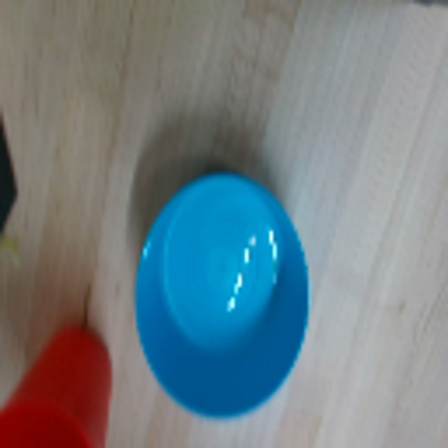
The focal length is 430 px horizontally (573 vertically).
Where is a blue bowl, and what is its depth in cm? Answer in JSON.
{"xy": [222, 306], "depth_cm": 32.9}
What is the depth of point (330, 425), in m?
0.358
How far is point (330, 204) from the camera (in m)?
0.314
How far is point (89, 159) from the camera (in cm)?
30.5
